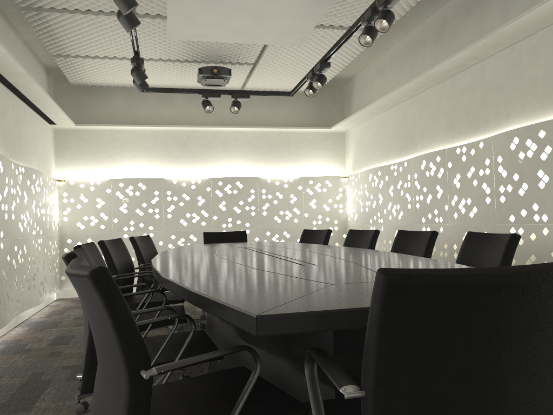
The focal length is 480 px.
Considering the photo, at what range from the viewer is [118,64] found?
4.93 m

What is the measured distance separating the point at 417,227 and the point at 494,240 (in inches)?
101

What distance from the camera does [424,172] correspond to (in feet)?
14.5

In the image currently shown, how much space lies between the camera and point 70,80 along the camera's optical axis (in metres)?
5.38

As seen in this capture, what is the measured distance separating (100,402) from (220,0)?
2.42 meters

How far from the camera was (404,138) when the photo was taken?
4937 mm

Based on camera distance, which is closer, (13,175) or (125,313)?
(125,313)

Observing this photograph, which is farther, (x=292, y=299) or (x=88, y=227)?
(x=88, y=227)

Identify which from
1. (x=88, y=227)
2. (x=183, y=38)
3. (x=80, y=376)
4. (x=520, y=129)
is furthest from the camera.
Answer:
(x=88, y=227)

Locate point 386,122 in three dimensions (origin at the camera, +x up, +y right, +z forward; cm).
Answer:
(94, 123, 534)

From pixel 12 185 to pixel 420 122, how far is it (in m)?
3.69

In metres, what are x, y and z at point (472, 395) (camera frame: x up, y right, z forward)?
(-0.31, 0.32, 0.78)

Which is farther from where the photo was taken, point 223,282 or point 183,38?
point 183,38

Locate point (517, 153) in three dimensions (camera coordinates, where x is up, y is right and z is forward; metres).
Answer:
(0.36, 1.64, 3.25)

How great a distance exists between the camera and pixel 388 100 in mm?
4865

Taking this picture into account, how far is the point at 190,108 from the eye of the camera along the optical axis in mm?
6130

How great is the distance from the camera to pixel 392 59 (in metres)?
5.16

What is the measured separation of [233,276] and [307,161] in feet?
16.4

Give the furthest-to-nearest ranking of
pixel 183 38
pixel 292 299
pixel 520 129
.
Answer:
pixel 183 38, pixel 520 129, pixel 292 299

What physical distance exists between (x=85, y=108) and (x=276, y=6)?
12.2 feet

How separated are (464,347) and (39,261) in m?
5.00

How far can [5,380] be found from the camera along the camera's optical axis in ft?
8.70

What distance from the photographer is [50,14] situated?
12.2ft
